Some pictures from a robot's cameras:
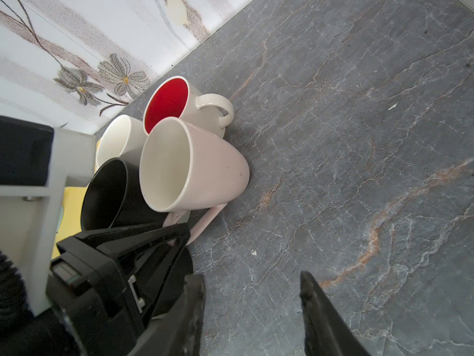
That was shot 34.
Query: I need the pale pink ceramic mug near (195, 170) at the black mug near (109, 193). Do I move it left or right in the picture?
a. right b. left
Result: b.
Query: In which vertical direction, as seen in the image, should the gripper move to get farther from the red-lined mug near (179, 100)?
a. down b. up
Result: a.
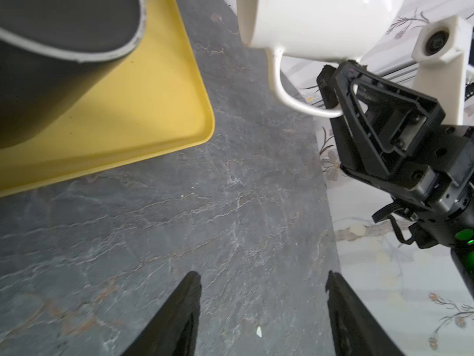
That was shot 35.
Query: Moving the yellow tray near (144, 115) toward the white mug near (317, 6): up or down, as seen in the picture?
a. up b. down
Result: a.
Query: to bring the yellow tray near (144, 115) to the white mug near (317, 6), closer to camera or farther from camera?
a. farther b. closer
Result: b.
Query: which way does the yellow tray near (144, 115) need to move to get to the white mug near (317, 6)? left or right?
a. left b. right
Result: b.
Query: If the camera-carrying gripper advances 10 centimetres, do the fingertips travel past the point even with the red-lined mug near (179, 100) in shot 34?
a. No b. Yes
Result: a.
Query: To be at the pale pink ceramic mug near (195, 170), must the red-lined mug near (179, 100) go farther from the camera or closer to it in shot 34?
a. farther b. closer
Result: b.
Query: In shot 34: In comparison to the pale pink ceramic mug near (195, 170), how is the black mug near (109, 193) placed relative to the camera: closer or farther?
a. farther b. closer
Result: a.
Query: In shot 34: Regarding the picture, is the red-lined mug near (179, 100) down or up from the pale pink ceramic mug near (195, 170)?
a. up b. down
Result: a.
